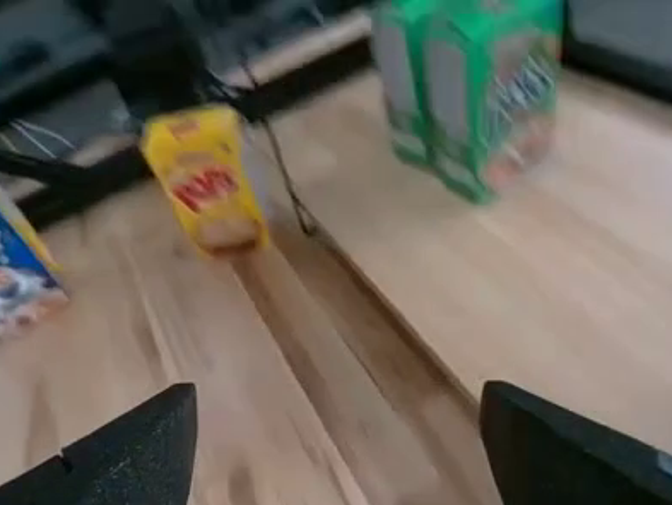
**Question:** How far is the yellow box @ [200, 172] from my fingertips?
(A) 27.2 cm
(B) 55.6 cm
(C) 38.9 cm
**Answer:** (C)

